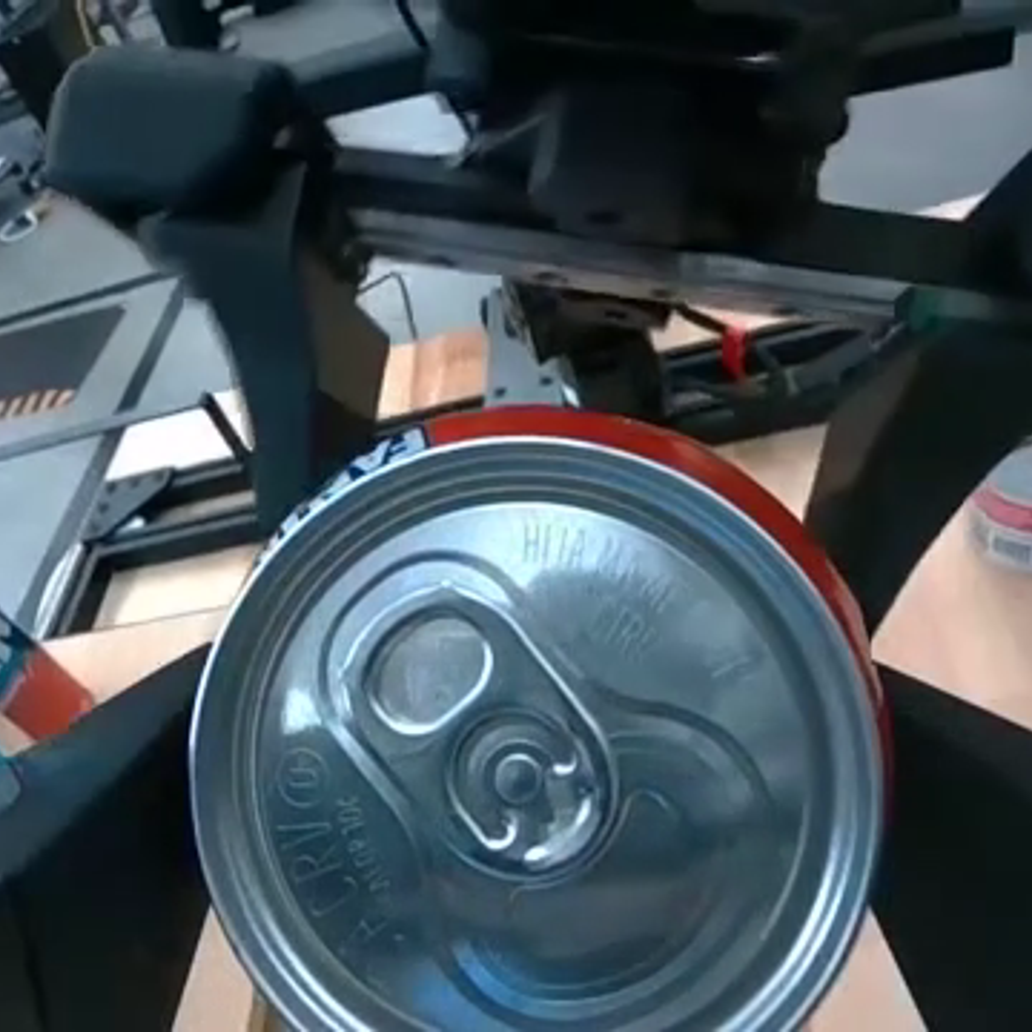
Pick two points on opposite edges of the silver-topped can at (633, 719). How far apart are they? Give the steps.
Real span ~ 5.8 cm
Edge pixels: (196, 719), (881, 719)
Span in pixels = 881 - 196 = 685 px
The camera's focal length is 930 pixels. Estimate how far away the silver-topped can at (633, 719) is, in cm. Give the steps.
Distance = focal length * real span / span in pixels = 930 * 5.8 / 685 = 7.9 cm
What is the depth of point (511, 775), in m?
0.08
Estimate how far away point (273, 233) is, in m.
0.14
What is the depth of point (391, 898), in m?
0.08
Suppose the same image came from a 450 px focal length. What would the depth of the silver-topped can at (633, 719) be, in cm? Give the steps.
Distance = focal length * real span / span in pixels = 450 * 5.8 / 685 = 3.8 cm
